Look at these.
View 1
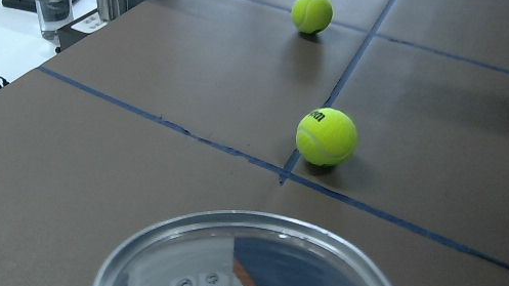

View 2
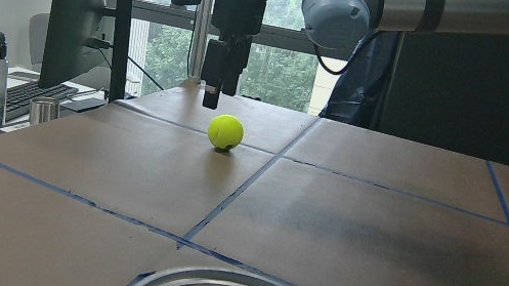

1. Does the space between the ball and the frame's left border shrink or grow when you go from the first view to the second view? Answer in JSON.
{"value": "shrink"}
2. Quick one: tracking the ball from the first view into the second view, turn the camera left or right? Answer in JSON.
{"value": "left"}
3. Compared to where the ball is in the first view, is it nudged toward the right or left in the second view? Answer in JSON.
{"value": "left"}
